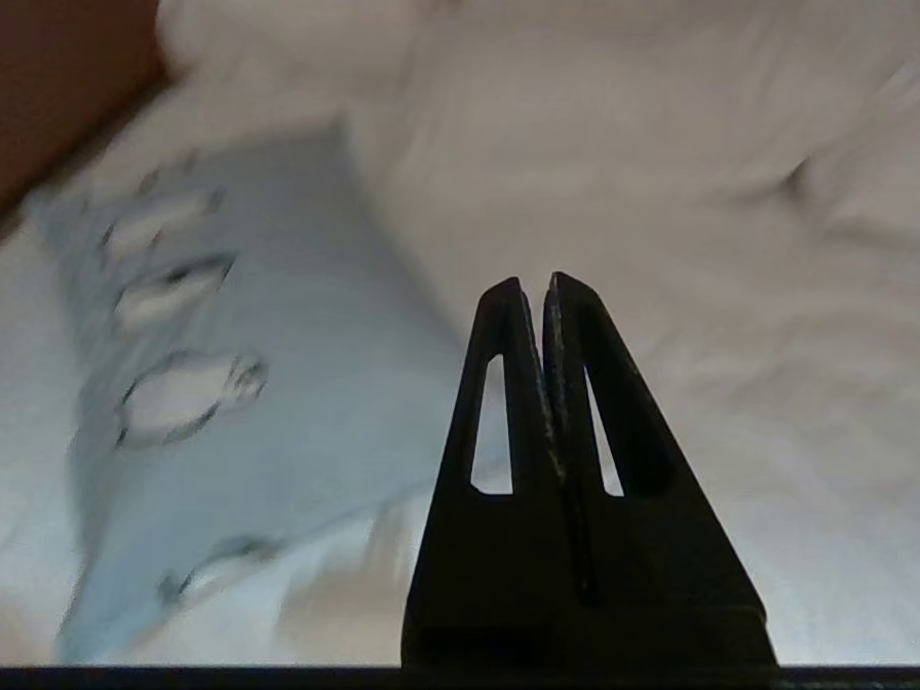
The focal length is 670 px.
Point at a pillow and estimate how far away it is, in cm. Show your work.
Pixel: (273, 349)
Endpoints: (80, 426), (450, 330)
Size in pixels = √((450 − 80)² + (426 − 330)²) = 382 px
True size ≈ 30.4 cm
Distance = focal length × true size ÷ size in pixels = 670 × 30.4 ÷ 382 = 53.3 cm
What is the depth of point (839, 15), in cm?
109.0
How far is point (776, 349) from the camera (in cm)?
76.5
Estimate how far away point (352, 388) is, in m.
0.51
